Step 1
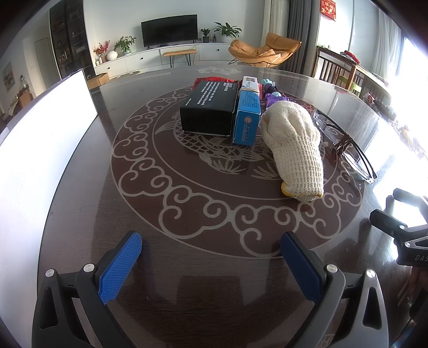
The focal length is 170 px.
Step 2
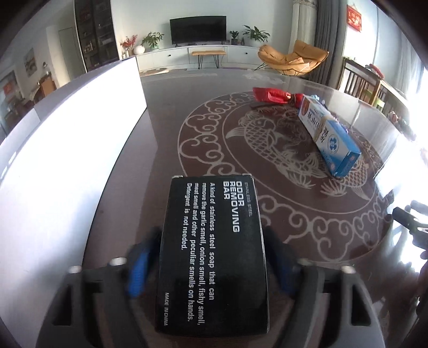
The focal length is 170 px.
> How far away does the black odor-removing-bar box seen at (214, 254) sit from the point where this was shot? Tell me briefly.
About 8.5 centimetres from the camera.
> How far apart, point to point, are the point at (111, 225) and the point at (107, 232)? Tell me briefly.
Estimated: 0.9 centimetres.
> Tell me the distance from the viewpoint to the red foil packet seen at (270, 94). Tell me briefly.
25.0 centimetres from the camera.
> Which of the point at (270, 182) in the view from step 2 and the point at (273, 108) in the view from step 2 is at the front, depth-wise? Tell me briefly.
The point at (270, 182) in the view from step 2, I think.
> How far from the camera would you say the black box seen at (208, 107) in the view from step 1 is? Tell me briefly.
16.3 centimetres.
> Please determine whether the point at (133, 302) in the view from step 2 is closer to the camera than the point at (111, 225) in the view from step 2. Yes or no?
yes
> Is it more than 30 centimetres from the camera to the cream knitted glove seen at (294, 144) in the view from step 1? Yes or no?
no
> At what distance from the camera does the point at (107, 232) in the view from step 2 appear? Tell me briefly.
13.4 centimetres or so.
